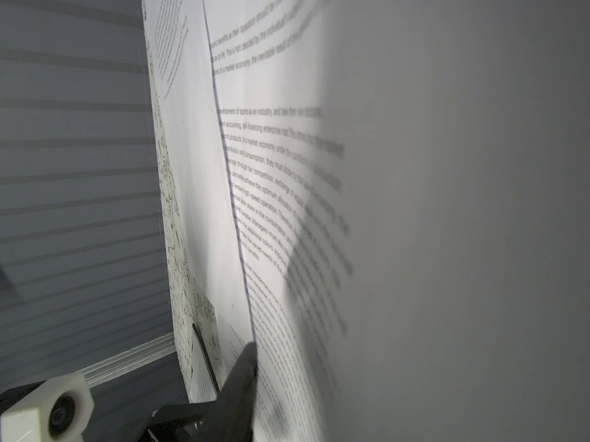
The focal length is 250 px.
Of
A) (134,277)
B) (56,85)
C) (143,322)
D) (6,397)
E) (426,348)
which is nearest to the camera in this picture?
(426,348)

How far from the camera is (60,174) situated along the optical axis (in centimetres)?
40.8

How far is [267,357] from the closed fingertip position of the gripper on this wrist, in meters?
0.068

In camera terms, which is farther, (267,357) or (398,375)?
(267,357)

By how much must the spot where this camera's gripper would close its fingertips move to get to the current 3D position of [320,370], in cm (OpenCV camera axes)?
(1.3, 1.0, 0.9)

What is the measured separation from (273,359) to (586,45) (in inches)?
6.30

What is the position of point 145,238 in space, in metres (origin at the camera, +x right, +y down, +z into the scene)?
(-0.351, 0.039, 0.580)

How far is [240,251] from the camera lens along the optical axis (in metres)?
0.161

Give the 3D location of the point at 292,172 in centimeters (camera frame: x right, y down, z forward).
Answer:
(-0.1, -1.8, 9.5)

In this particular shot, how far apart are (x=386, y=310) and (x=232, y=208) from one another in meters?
0.113

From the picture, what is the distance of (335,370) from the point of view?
0.083 meters

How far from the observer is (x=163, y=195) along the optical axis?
17.38 inches

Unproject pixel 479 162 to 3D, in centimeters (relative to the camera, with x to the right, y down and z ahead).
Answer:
(3.4, -1.0, 4.6)

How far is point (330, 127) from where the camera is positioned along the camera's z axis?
75 millimetres

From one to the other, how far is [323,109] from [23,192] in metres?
0.551

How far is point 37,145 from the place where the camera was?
0.368m

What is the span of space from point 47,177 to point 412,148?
556 millimetres

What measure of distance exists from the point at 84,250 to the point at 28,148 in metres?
0.224

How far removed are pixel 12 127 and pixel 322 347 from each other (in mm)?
503

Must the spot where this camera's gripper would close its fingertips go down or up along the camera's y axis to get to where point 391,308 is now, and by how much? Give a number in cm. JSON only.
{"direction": "up", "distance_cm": 2.6}

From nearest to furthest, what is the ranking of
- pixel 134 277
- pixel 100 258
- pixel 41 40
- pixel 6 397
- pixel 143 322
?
pixel 6 397 < pixel 41 40 < pixel 100 258 < pixel 134 277 < pixel 143 322

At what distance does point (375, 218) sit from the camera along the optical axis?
0.221ft

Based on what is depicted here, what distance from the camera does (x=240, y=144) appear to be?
0.421 feet

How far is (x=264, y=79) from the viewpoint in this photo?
0.099 m

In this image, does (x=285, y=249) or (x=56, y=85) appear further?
(x=56, y=85)

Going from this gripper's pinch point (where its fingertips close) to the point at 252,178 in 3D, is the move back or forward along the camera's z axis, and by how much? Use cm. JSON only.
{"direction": "forward", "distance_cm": 3.0}

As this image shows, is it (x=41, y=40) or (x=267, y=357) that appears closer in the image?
(x=267, y=357)
